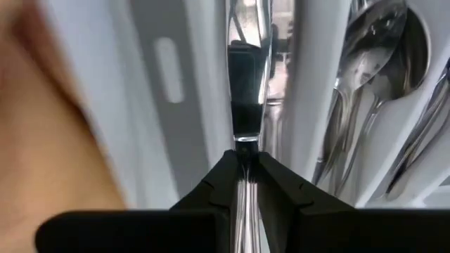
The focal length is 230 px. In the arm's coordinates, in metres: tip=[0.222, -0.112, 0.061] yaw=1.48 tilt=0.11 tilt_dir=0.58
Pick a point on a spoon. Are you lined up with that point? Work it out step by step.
Spoon: pixel (374, 31)
Where the gripper would land: (234, 122)
Error right in the image ≈ 0.070 m
Error up in the image ≈ 0.059 m
Image right, in the arm's axes = (cos(yaw), sin(yaw)) = (cos(1.48), sin(1.48)) = (0.091, 0.996)
Image up, in the arm's axes = (-sin(yaw), cos(yaw)) = (-0.996, 0.091)
Move = error right · image right + error up · image up = 0.070 · (0.091, 0.996) + 0.059 · (-0.996, 0.091) = (-0.052, 0.075) m
New position = tip + move = (0.222, -0.112) + (-0.052, 0.075) = (0.170, -0.037) m
Distance to move = √((-0.052)² + 0.075²) = 0.091 m
Lined up (within 0.02 m)? 0.091 ≥ 0.02, so no
